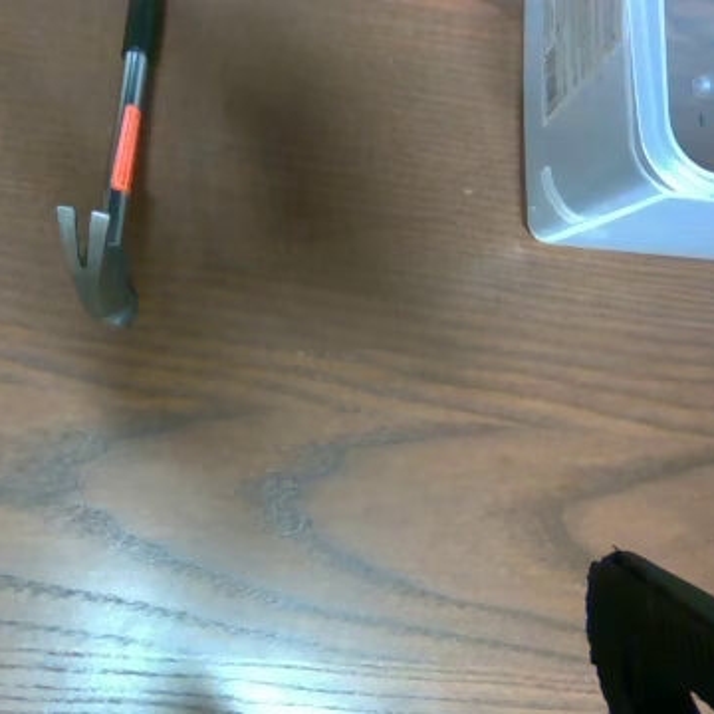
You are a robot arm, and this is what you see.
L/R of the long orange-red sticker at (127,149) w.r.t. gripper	Left.
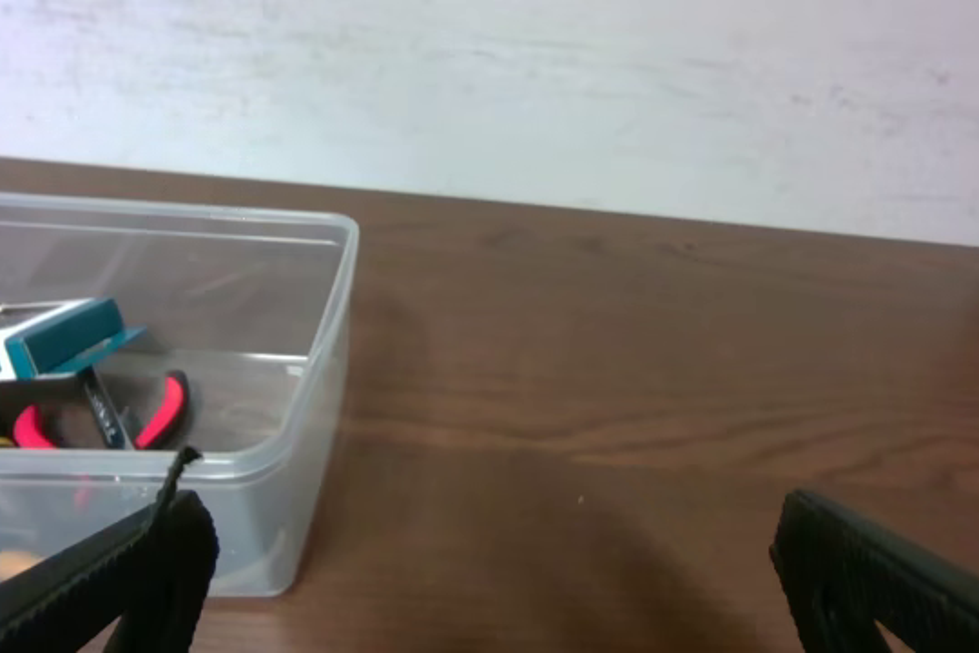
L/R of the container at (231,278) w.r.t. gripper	Left.
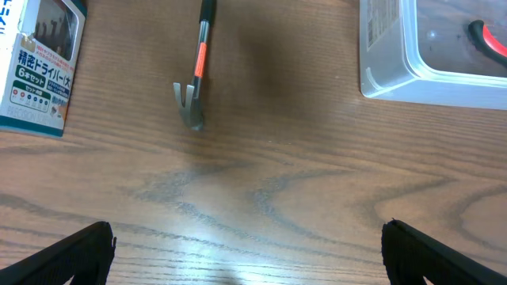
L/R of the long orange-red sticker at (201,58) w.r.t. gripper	Left.
